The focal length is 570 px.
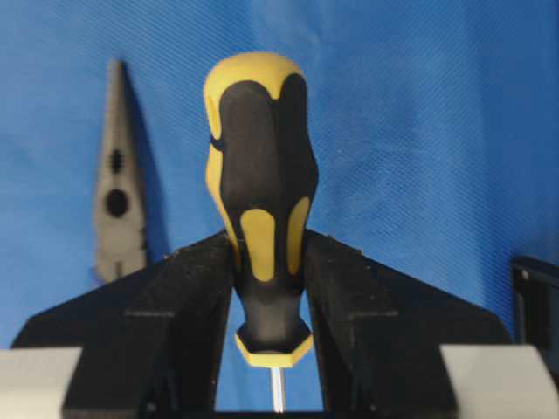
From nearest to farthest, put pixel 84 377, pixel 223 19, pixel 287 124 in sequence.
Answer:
pixel 84 377 < pixel 287 124 < pixel 223 19

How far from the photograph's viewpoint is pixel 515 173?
0.205m

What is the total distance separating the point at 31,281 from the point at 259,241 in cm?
12.8

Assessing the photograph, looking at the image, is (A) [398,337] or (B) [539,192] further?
(B) [539,192]

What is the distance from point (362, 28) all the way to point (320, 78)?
2.2 cm

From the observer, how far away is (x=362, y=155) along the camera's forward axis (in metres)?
0.203

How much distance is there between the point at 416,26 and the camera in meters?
0.192

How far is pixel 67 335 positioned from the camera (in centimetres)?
8.3

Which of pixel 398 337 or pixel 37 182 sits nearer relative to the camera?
pixel 398 337

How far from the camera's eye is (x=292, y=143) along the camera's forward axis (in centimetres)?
11.5

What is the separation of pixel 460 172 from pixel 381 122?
35 mm

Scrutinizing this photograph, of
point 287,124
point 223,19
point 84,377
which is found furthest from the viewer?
point 223,19

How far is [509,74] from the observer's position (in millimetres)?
196

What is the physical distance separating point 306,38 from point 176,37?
0.044 meters

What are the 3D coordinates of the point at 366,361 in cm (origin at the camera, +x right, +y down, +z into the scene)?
(1.3, 2.0, 7.9)

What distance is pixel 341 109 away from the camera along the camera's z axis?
19.9 cm

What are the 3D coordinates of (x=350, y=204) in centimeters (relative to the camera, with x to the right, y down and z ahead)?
(2.7, -0.5, 20.8)

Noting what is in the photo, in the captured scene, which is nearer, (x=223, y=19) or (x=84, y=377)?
(x=84, y=377)

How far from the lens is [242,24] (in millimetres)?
191

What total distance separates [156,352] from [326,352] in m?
0.051

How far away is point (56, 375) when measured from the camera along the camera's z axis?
0.078 m

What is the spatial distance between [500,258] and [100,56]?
0.530 feet

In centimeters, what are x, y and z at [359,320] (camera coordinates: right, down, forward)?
(1.3, 1.6, 8.8)
